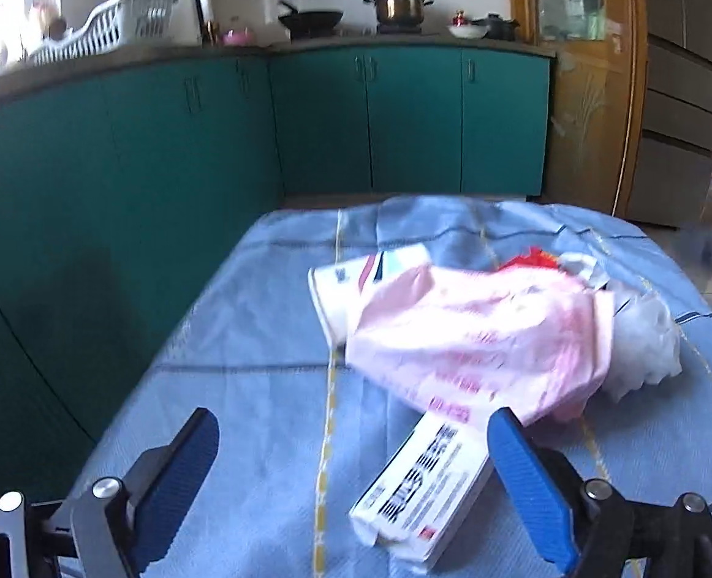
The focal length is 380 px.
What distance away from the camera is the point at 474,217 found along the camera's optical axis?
1.308ft

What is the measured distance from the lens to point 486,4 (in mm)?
1543

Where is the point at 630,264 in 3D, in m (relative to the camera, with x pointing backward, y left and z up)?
(-0.328, -0.296, 0.032)

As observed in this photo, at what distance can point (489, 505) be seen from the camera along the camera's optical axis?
0.511 ft

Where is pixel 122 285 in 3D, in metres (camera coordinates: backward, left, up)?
(-0.622, 0.445, 0.012)

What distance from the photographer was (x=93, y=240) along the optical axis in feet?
1.747

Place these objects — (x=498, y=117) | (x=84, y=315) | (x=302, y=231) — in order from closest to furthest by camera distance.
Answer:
(x=302, y=231), (x=84, y=315), (x=498, y=117)

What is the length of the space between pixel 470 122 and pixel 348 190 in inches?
25.87

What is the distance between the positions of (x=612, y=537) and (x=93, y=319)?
0.696m

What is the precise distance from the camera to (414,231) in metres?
0.390

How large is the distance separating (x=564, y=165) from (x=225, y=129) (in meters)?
1.359

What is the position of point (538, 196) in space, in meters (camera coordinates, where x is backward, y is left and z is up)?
(-1.698, -0.917, 0.477)

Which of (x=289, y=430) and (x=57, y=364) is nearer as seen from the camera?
(x=289, y=430)

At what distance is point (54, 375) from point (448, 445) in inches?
22.48

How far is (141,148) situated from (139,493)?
0.794 meters

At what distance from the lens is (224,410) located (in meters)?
0.218

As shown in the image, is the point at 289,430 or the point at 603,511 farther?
the point at 289,430

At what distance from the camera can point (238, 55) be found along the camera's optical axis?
1.095 meters

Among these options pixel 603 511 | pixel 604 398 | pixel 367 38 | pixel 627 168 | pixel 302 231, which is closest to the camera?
pixel 603 511

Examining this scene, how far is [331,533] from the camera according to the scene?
149 mm

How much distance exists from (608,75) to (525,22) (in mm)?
842

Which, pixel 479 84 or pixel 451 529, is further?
pixel 479 84

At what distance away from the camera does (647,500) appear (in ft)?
0.443
